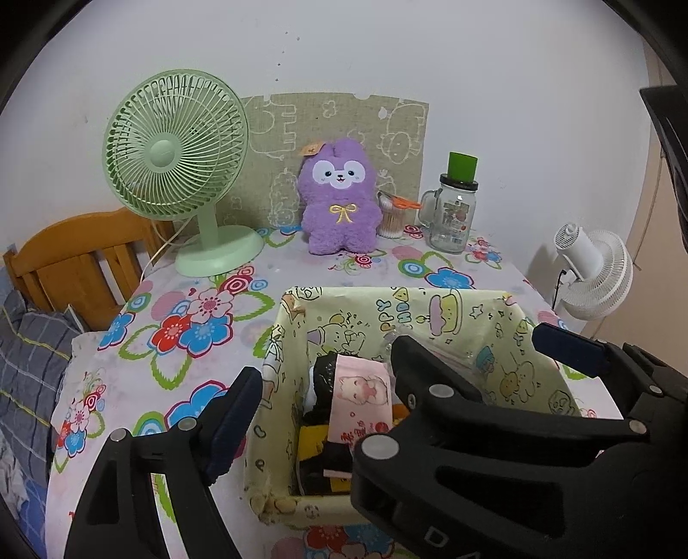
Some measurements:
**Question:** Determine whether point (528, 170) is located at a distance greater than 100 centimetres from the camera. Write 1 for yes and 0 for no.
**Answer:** 0

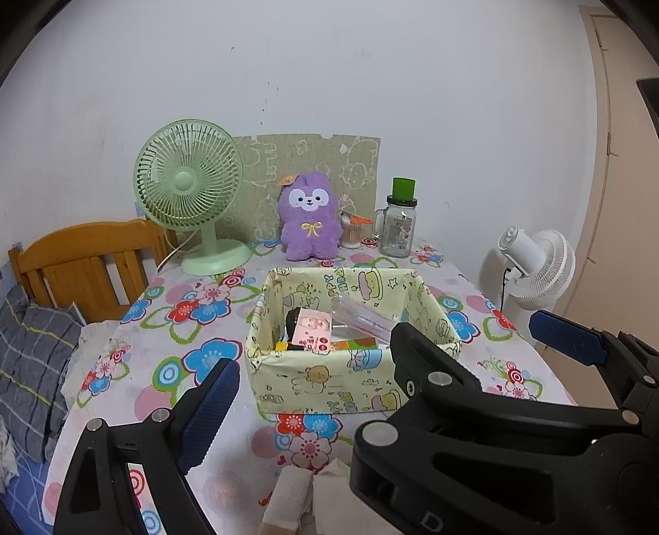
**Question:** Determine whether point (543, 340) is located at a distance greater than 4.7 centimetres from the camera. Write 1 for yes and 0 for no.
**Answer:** 1

